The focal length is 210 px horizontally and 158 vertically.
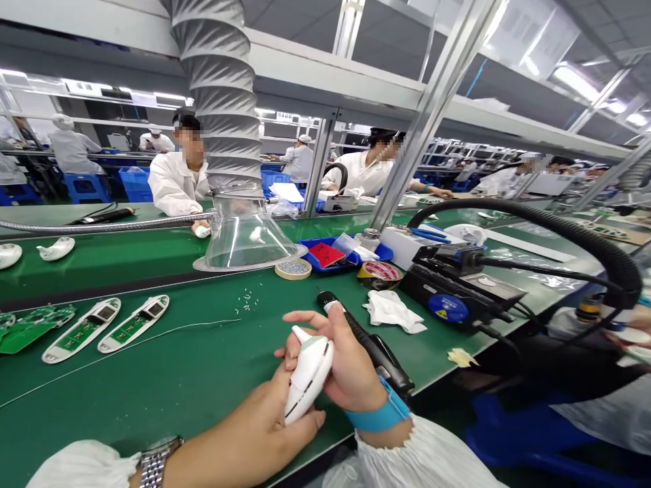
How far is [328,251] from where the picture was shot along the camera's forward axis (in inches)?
20.46

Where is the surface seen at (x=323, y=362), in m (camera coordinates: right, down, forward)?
(-0.003, 0.148, 0.204)

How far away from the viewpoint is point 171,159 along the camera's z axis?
82.0cm

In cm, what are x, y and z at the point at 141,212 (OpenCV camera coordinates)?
(-76.5, -18.0, 74.9)

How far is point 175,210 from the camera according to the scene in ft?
2.169

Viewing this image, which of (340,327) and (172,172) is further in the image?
(172,172)

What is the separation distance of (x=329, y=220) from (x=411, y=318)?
0.701 m

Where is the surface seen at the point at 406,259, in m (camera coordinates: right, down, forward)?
(0.201, 0.054, 0.605)

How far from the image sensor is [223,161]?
0.248 m

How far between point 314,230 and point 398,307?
2.375ft

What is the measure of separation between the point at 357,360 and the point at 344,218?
0.934 m

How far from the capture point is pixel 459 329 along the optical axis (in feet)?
1.467

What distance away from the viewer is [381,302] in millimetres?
429

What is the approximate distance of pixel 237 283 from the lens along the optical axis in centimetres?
41.0

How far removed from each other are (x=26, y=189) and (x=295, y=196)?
3.628 meters

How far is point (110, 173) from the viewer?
3520 millimetres

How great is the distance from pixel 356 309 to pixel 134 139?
452.3cm

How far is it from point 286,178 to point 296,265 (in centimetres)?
316.5

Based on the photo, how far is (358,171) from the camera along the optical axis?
1433 millimetres
